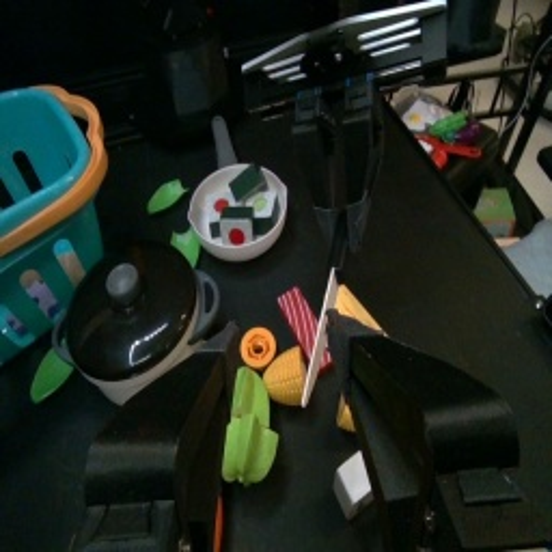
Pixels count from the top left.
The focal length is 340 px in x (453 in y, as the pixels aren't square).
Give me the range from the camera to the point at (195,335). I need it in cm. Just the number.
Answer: 29.4
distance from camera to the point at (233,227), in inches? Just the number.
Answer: 15.1
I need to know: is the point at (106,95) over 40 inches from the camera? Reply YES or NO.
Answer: NO.
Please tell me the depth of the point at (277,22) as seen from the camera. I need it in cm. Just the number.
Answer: 77.4
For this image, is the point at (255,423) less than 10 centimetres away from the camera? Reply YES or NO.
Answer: NO.
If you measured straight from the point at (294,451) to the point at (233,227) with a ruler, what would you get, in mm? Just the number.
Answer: 193
